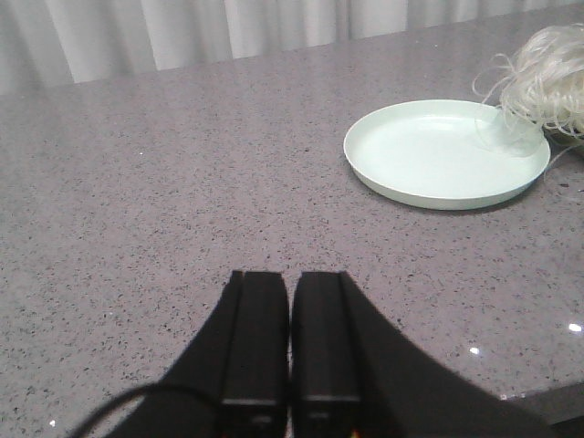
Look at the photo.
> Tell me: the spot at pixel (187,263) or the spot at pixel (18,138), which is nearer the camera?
The spot at pixel (187,263)
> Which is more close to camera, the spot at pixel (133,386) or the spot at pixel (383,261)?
The spot at pixel (133,386)
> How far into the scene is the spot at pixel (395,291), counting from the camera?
~315 mm
